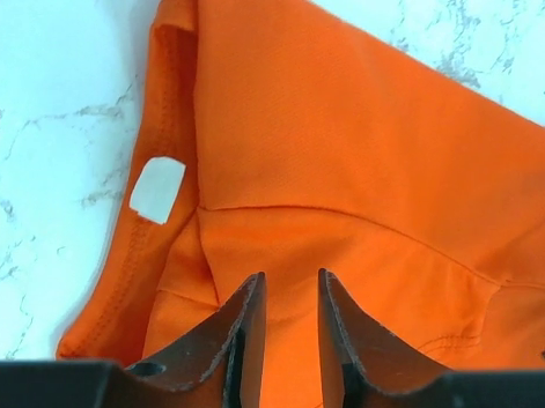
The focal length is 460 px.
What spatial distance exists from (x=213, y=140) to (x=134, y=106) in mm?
34

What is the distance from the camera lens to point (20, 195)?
17.6cm

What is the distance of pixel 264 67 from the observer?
0.613 feet

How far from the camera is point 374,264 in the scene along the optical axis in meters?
0.23

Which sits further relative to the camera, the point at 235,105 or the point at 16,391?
the point at 235,105

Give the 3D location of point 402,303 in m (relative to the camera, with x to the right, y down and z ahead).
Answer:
(0.074, 0.057, 0.253)

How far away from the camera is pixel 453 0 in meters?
0.24

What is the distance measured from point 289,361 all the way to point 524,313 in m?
0.19

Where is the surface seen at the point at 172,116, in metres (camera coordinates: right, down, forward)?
(-0.040, -0.035, 0.187)

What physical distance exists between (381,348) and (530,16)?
0.864 ft

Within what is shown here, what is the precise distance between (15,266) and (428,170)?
0.20 meters

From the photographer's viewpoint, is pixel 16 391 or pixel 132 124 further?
pixel 132 124

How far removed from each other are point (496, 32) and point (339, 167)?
134 millimetres

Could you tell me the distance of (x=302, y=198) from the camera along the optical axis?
20.6 cm

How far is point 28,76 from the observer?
17.1 centimetres

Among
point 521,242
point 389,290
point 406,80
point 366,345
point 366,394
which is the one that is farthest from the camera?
point 521,242

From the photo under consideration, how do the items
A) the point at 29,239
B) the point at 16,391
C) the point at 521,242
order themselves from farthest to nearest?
1. the point at 521,242
2. the point at 29,239
3. the point at 16,391

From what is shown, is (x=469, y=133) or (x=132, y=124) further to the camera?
(x=469, y=133)

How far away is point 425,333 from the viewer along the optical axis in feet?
0.88

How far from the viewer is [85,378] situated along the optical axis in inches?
1.43

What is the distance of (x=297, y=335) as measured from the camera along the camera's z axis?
220 millimetres

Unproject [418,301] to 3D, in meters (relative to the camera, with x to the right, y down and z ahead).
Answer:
(0.085, 0.057, 0.257)

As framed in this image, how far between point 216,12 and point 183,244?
94mm
